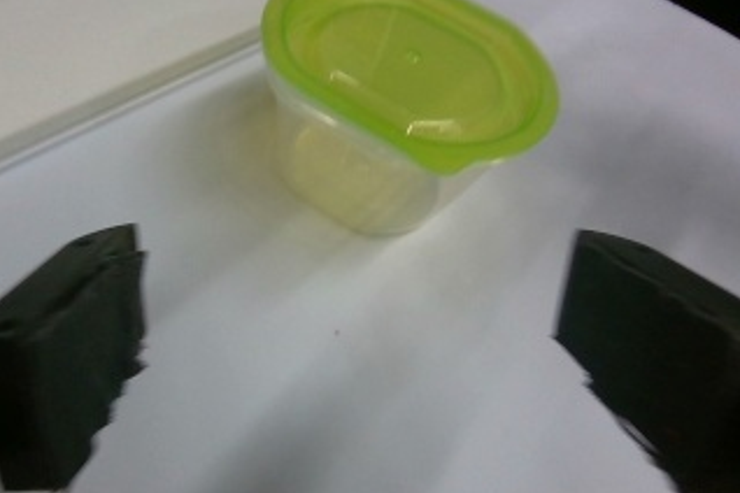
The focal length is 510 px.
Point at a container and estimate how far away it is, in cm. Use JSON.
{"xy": [413, 80], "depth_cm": 18.0}
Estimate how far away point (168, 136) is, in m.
0.211
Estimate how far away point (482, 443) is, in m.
0.163
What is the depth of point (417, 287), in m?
0.194
